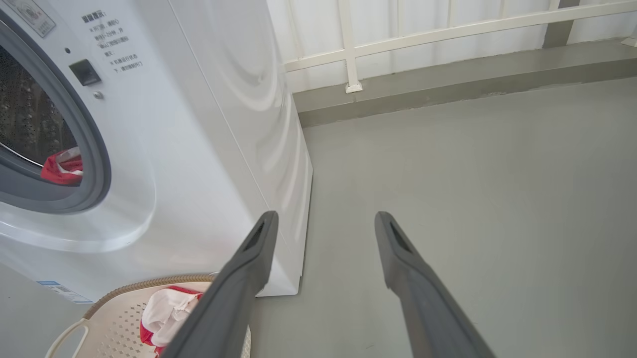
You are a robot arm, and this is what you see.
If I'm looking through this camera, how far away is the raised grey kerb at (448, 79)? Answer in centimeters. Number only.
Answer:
92.8
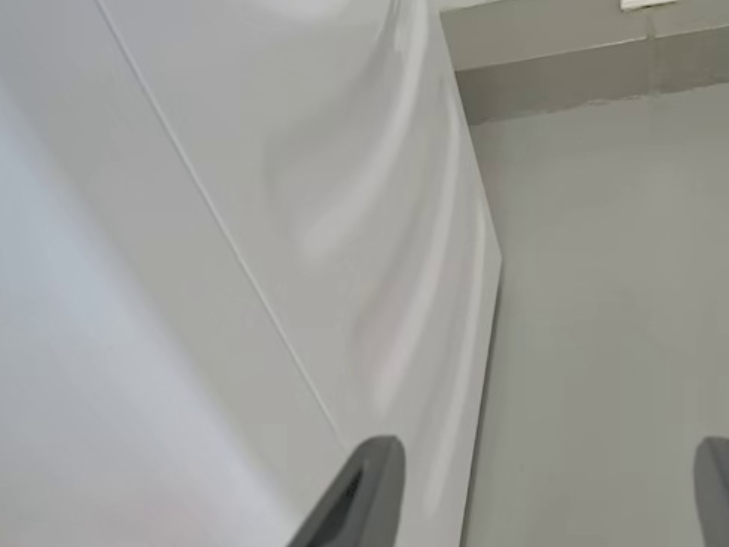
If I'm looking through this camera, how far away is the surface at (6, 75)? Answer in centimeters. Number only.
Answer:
19.3
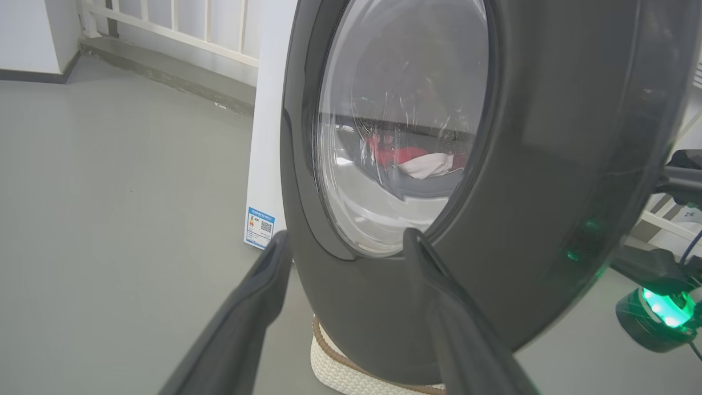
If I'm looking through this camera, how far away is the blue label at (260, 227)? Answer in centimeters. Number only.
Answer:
65.2
